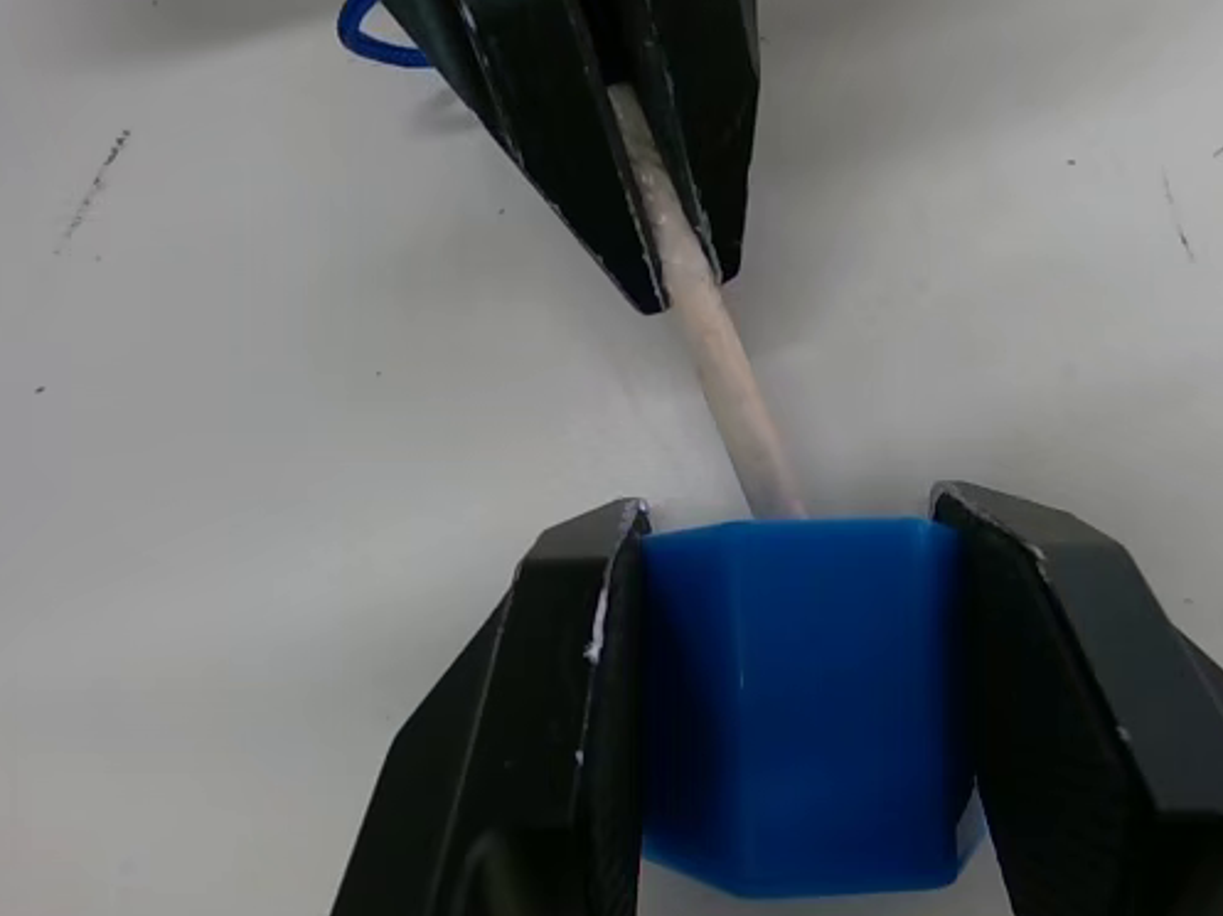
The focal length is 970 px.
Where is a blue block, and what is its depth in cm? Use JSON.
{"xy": [803, 695], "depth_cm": 7.6}
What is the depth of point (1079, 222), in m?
0.11
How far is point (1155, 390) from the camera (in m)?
0.11
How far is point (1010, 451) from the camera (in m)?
0.10
